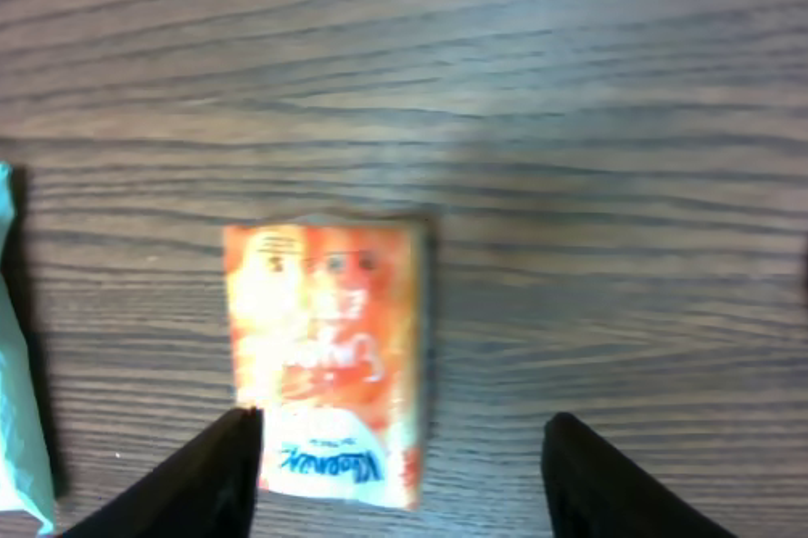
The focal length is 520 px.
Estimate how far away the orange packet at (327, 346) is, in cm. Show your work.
Real span ≈ 7.4 cm
Opposite edges: (326, 223), (330, 498)
Apparent span = sqrt((330 - 326)^2 + (498 - 223)^2) = 275 px
Depth = focal length * real span / apparent span = 520 * 7.4 / 275 = 14.0 cm
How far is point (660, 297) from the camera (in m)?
0.14
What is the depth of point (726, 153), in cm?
13.7
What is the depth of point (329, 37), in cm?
14.9
